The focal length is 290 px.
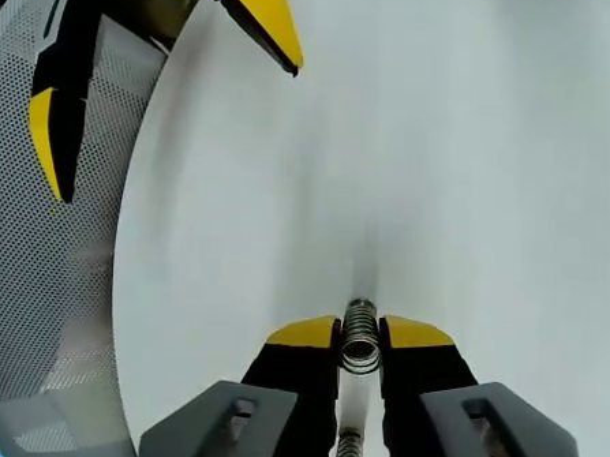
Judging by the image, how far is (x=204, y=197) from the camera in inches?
7.17

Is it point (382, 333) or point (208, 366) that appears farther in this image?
point (208, 366)

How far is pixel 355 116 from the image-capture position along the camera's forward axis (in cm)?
16.8

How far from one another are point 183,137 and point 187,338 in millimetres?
141

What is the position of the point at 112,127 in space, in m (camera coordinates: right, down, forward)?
(-0.172, -0.079, 0.200)

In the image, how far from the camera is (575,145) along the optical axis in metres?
0.14

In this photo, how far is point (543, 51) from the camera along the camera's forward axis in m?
0.14

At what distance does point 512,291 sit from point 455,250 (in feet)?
0.16

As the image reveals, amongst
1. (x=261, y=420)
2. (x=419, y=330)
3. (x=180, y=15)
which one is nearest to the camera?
(x=261, y=420)

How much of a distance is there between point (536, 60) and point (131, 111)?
1.147ft

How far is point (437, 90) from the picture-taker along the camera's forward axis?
0.523ft

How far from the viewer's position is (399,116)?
6.41 inches

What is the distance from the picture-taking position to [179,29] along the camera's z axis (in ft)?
0.70

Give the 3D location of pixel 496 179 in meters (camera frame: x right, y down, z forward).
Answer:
(0.117, -0.028, 0.148)

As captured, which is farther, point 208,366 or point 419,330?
point 208,366

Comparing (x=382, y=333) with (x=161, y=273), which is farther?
(x=161, y=273)

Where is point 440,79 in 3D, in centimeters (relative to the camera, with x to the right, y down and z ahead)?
(8.9, -9.9, 16.0)

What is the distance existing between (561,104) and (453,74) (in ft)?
0.32

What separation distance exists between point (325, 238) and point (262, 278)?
45mm

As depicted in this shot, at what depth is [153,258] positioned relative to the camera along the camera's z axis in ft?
0.61

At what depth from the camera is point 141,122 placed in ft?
0.71

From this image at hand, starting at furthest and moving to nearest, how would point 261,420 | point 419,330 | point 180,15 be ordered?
point 180,15 → point 419,330 → point 261,420

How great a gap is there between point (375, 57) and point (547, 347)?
9.32 inches
